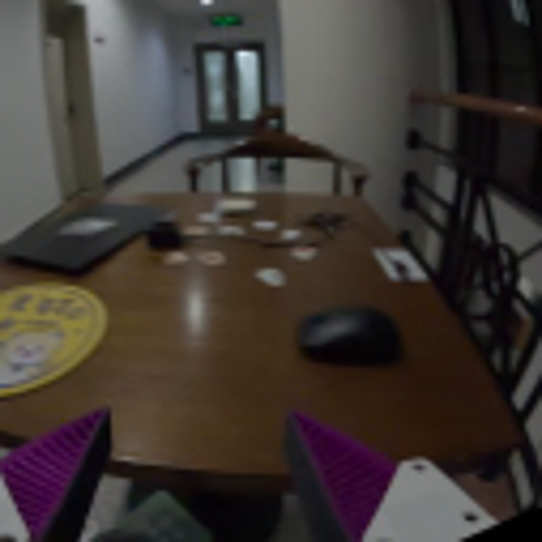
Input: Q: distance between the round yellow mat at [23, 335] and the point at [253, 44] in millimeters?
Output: 7198mm or so.
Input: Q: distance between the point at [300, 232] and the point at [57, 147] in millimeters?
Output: 3360mm or so.
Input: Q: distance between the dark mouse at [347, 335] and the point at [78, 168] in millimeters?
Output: 4052mm or so.
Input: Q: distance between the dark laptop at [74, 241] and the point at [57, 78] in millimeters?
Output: 3447mm or so.
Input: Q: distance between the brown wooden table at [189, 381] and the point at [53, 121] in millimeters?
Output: 3557mm or so.
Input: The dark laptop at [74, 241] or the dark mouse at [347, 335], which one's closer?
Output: The dark mouse is closer to the camera.
